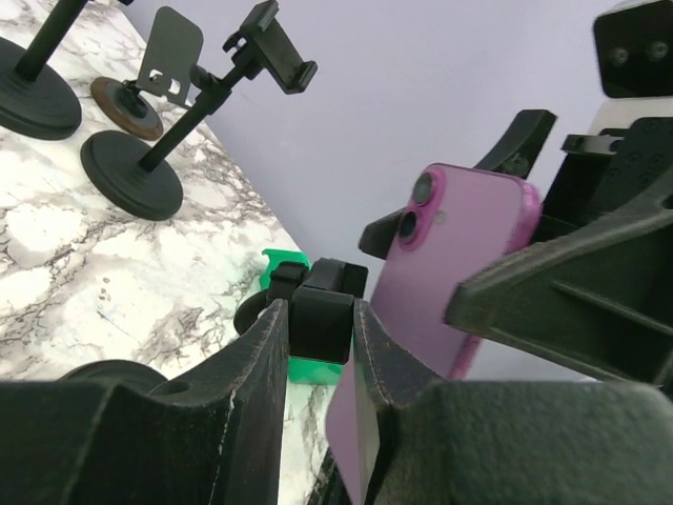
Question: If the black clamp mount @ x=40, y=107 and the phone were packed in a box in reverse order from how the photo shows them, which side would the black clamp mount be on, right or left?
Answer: right

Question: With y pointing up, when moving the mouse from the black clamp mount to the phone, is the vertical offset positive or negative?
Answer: negative

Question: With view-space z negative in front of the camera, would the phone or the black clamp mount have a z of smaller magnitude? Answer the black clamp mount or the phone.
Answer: the phone

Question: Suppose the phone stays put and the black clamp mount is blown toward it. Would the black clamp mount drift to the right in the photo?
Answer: yes

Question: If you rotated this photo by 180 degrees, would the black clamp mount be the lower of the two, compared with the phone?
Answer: yes

